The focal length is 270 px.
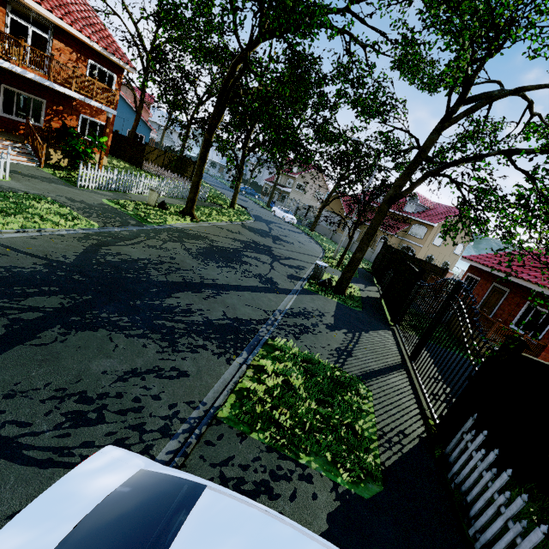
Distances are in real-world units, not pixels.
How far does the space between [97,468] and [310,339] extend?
6.13 m

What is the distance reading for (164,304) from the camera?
6.76m

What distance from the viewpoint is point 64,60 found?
14.8 meters

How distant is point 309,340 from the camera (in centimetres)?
779

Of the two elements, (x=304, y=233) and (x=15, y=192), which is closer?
(x=15, y=192)

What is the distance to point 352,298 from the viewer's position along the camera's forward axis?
13.3m

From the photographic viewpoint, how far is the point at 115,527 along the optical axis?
193 centimetres

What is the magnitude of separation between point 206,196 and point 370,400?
21.7 metres

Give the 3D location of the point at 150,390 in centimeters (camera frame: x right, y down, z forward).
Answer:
(-196, 184, 434)

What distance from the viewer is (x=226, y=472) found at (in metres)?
3.60

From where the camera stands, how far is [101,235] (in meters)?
9.17

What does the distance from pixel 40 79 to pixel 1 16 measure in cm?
352

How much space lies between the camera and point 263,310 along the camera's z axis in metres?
8.63

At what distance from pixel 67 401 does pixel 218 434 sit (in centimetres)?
210

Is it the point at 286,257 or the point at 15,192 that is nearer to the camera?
the point at 15,192

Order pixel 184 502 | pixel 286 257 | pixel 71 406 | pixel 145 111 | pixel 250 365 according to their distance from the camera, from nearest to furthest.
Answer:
pixel 184 502 < pixel 71 406 < pixel 250 365 < pixel 286 257 < pixel 145 111

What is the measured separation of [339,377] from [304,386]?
1.22m

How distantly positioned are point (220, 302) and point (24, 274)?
14.4ft

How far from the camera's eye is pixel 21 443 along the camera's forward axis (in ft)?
10.1

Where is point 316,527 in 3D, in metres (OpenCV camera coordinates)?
(0.52, 3.08, 3.34)

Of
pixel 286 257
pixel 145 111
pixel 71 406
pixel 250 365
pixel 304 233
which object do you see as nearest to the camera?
pixel 71 406

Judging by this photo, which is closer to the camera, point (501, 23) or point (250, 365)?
point (250, 365)

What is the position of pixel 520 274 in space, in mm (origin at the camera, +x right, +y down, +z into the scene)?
(11870, 21, 13258)
